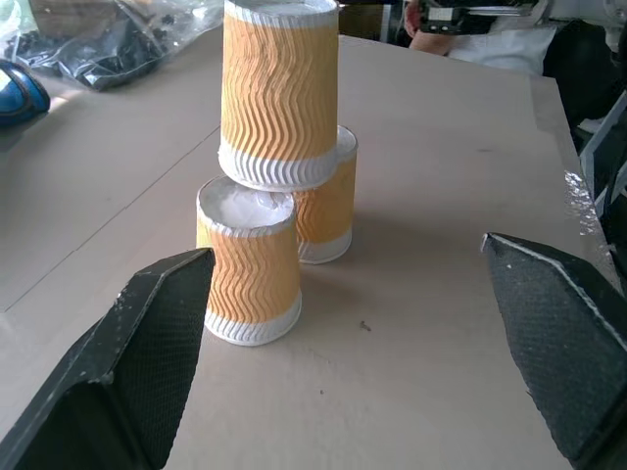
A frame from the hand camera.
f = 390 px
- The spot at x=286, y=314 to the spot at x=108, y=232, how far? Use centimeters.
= 15.9
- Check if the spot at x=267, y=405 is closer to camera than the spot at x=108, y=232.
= yes
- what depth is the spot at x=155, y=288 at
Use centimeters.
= 7.0
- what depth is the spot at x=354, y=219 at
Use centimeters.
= 32.6
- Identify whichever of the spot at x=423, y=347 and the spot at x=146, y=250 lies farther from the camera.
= spot at x=146, y=250
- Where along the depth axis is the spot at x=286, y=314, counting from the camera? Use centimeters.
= 23.2
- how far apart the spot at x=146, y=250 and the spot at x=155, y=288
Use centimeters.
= 23.0
